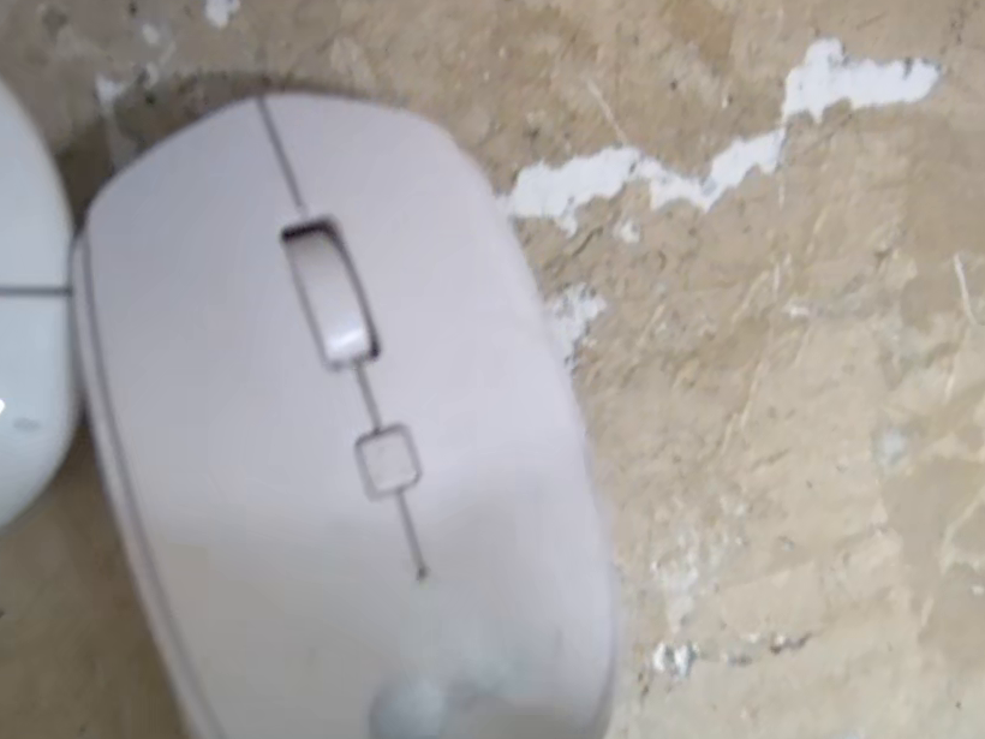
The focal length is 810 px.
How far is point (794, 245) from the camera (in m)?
0.141
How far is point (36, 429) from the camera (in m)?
0.091
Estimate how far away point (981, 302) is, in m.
0.157
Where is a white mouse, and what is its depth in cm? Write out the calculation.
Pixel: (330, 395)
Opposite edges: (131, 562), (581, 419)
Size in the image = sqrt((581 - 131)**2 + (562 - 419)**2) = 472 px
Actual size ~ 5.5 cm
Distance from the camera = focal length * actual size / size in the image = 810 * 5.5 / 472 = 9.4 cm
